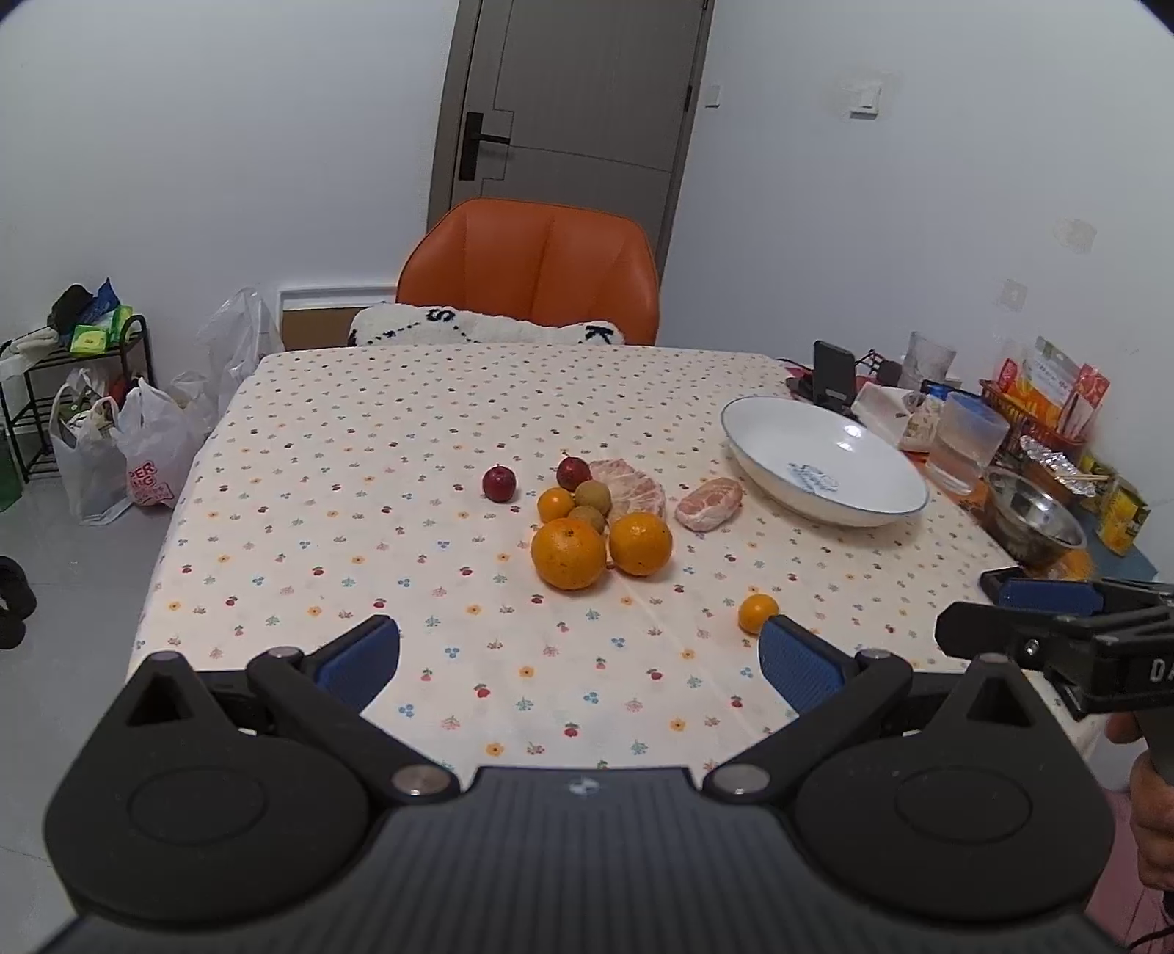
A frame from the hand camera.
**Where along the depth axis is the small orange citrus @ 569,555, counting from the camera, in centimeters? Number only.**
29.8

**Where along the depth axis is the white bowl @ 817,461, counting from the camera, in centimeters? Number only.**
50.0

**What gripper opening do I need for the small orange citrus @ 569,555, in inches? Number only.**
1.6

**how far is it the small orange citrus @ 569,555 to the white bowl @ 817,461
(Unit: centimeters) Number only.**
31.7

